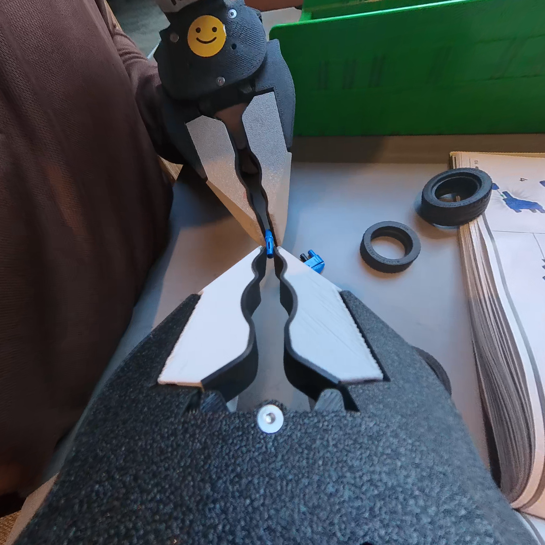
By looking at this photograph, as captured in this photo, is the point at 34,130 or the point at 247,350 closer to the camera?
the point at 247,350

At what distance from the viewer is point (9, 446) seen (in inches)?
5.46

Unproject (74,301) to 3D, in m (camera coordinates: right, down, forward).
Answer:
(-0.135, 0.019, 0.156)

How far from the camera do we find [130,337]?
20.0 cm

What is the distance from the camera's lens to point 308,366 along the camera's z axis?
0.068m

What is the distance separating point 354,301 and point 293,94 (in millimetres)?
143

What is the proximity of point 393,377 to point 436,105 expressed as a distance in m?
0.265

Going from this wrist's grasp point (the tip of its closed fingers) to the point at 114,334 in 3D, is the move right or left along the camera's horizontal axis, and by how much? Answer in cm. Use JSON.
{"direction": "left", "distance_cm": 13.1}

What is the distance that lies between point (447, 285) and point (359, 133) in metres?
0.186

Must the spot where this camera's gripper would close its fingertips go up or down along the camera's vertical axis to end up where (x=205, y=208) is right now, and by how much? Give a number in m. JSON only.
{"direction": "up", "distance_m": 0.058}

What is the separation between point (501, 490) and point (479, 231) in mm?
159

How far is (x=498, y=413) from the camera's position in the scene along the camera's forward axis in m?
0.126

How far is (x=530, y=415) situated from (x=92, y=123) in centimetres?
31.3

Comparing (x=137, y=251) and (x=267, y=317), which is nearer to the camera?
(x=267, y=317)

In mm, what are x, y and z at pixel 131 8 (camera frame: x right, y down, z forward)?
(-1745, -3270, 2831)

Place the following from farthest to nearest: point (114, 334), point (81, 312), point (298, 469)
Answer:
point (114, 334), point (81, 312), point (298, 469)

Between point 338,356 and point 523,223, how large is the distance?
20.0 cm

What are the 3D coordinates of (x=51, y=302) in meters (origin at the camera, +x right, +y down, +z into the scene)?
(-0.138, 0.019, 0.143)

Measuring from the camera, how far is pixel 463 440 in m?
0.052

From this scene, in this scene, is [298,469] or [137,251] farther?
[137,251]

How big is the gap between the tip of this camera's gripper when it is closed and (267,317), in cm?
6.1

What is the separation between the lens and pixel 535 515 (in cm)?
10.8

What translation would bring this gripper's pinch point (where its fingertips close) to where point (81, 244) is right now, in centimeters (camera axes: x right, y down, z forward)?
(-13.2, -0.5, 0.6)

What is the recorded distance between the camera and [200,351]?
0.072 metres

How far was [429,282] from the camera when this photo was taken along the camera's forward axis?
177mm

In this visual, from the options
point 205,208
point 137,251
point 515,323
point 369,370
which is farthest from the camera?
point 205,208

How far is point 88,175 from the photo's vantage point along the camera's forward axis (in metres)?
0.171
